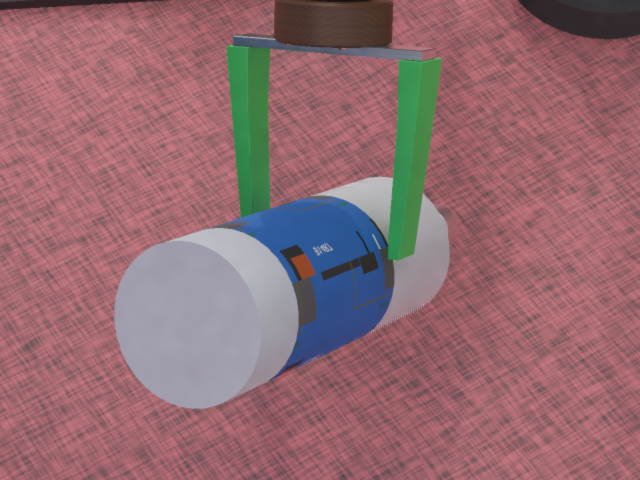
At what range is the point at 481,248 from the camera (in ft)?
4.284

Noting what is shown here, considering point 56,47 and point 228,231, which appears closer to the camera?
point 228,231

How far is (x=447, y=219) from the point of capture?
1.245 metres

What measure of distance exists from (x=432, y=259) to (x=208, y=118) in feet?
0.910

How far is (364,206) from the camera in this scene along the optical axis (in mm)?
1116

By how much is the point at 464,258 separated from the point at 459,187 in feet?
0.203

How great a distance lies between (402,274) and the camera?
3.664 feet

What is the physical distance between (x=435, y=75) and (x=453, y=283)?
0.785 ft

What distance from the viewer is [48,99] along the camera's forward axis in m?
1.372

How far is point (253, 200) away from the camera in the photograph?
1132mm

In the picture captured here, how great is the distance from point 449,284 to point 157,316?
0.333 metres

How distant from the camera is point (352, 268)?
1.063 meters

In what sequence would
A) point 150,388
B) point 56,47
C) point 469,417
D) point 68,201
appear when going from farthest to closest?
point 56,47
point 68,201
point 469,417
point 150,388

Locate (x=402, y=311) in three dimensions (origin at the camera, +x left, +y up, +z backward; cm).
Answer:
(-4.9, -4.2, -114.4)

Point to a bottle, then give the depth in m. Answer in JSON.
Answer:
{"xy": [273, 291], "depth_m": 0.988}

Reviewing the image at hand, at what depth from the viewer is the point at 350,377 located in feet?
4.057

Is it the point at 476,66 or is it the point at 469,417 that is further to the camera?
the point at 476,66

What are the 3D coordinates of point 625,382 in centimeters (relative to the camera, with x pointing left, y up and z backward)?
(-19.6, -9.1, -124.3)
